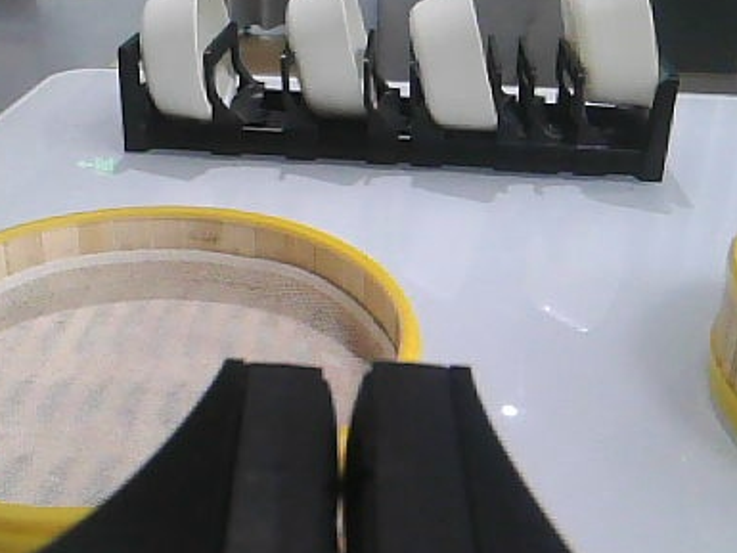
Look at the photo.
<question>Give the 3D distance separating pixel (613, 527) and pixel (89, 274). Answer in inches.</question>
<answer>about 10.5 in</answer>
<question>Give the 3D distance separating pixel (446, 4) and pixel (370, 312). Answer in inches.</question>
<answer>about 13.0 in</answer>
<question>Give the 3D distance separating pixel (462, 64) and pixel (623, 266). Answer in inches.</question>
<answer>about 7.4 in</answer>
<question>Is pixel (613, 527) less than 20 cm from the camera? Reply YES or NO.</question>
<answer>NO</answer>
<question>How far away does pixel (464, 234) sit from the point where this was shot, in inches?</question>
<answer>about 23.6 in</answer>
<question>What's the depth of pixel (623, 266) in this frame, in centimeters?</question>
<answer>about 56.7 cm</answer>
